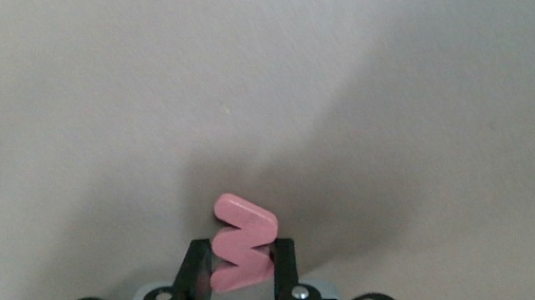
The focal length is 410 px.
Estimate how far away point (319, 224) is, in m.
0.160
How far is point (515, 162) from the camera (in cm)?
15.3
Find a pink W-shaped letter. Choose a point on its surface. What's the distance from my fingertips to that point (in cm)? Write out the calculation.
Where the fingertips would meet: at (241, 259), depth: about 16.4 cm
Pink W-shaped letter: at (241, 246), depth: about 14.8 cm
Forward = object depth - fingertip depth = 14.8 - 16.4 = -1.6 cm
Right of the fingertips: about 0.1 cm
Down from the fingertips: about -1.0 cm
Distance = sqrt(forward^2 + right^2 + down^2) = sqrt((-1.6)^2 + 0.1^2 + (-1.0)^2) = 1.9 cm
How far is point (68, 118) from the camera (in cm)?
16.2
